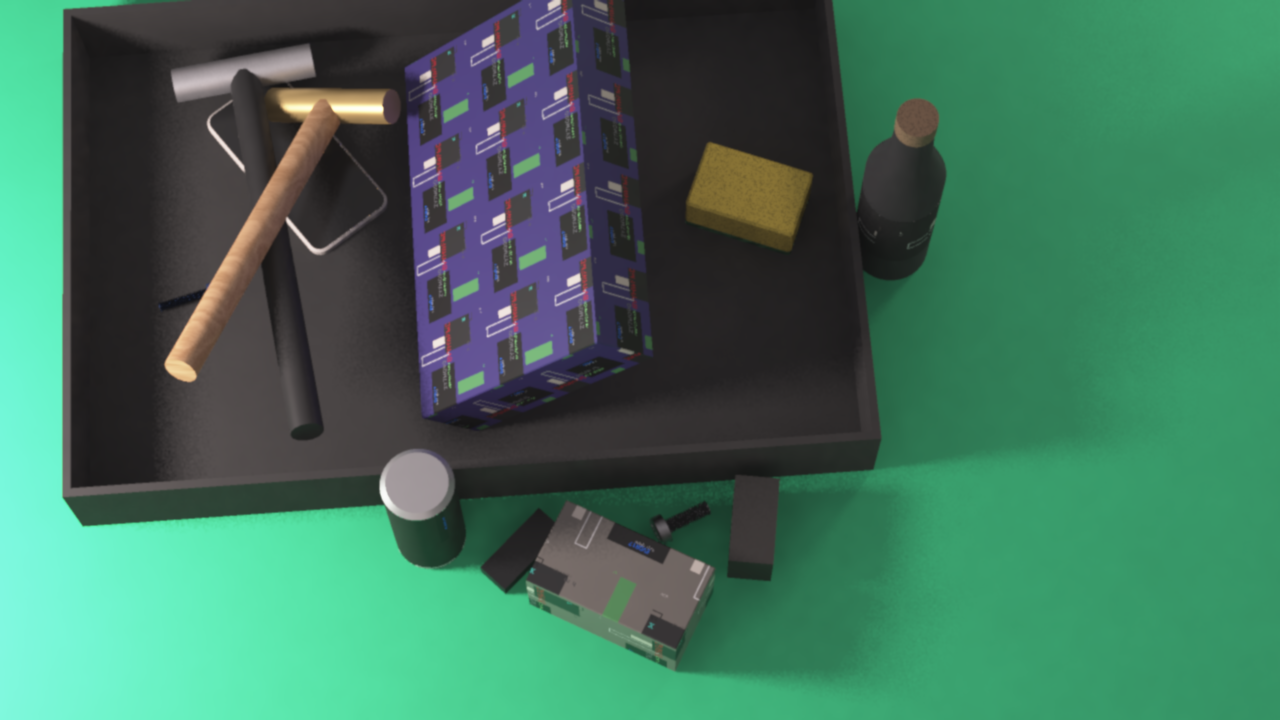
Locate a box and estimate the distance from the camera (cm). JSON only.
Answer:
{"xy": [525, 211], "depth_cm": 193.0}

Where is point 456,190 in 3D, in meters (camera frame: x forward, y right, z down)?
(1.993, -0.139, -0.129)

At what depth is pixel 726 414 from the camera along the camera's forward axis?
2.011 metres

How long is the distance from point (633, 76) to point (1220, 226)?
0.480 meters

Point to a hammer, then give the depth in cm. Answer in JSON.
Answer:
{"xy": [275, 204], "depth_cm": 198.0}

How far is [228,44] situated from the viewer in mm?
2115

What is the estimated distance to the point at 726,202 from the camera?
2.028 metres

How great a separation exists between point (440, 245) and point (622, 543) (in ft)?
0.899

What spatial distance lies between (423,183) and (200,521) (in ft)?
1.013

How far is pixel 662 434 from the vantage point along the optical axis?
78.96 inches

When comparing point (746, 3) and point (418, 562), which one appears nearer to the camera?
point (418, 562)

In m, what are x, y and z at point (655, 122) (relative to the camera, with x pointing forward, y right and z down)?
(2.097, 0.012, -0.189)

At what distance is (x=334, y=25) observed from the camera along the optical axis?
6.883 ft

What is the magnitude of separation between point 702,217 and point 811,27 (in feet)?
0.658

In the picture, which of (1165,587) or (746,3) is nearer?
(1165,587)

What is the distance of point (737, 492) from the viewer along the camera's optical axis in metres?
1.944

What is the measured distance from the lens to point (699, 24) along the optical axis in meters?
2.127

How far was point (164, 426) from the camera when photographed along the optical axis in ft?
6.591
